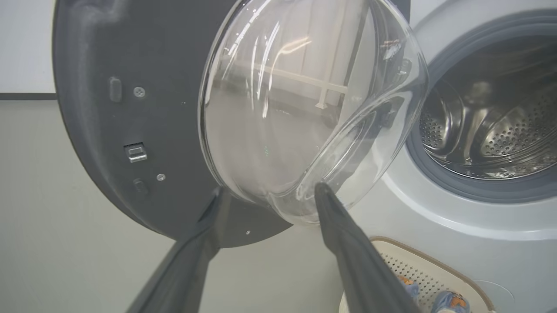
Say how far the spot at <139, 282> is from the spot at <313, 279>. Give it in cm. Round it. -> 42 centimeters
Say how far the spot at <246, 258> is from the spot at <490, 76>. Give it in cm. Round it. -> 81 centimeters
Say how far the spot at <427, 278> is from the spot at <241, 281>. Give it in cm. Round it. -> 45 centimeters
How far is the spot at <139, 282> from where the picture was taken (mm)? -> 490 millimeters
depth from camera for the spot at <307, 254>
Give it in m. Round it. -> 0.61 meters
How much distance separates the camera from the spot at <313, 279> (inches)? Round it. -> 22 inches
